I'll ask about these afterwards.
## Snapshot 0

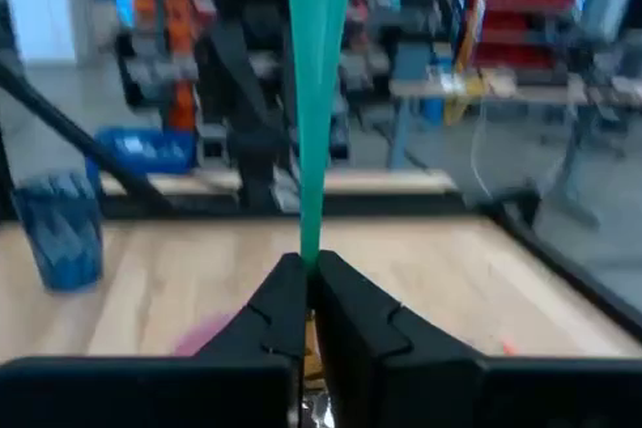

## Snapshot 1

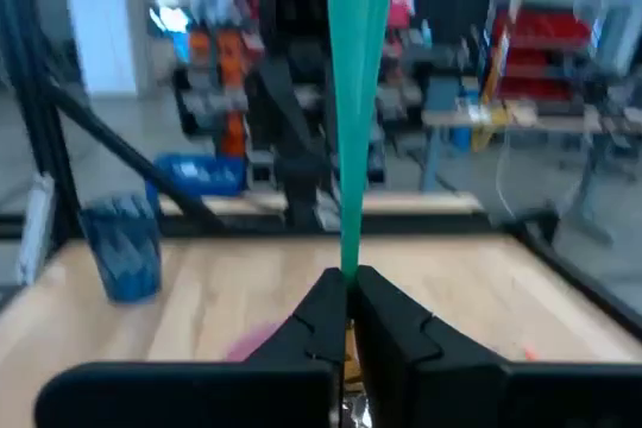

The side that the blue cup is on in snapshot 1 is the left.
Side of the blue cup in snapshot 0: left.
